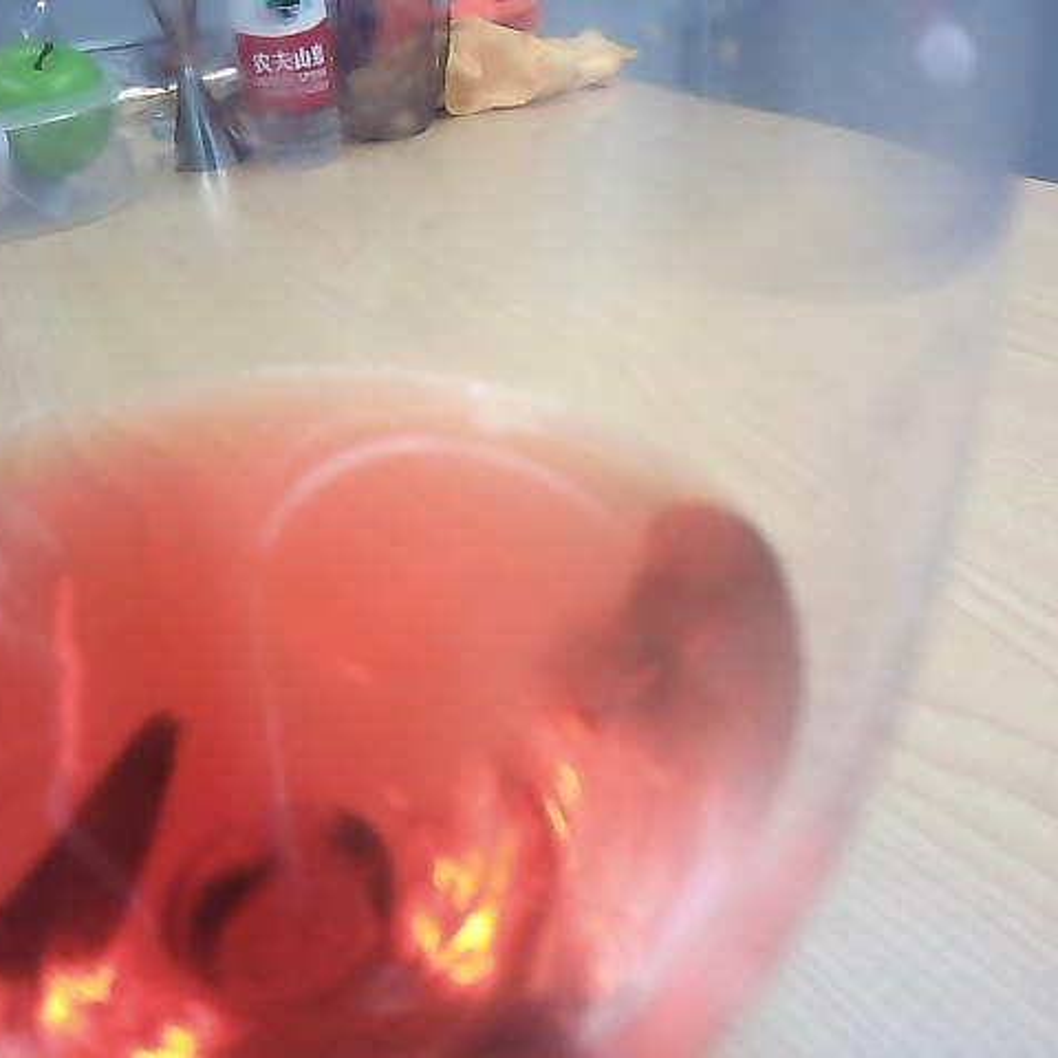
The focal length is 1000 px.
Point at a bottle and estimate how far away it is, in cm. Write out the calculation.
Position in the image: (285, 104)
Edges: (243, 85), (335, 75)
Apparent size = √((335 − 243)² + (85 − 75)²) = 93 px
Actual size ≈ 6.6 cm
Depth = focal length × actual size ÷ apparent size = 1000 × 6.6 ÷ 93 = 71.0 cm
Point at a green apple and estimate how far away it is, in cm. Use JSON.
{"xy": [31, 71], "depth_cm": 60.2}
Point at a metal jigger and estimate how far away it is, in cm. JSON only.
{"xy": [208, 148], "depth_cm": 74.2}
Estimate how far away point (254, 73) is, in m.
0.70
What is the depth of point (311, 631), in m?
0.29
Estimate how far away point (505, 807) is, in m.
0.22
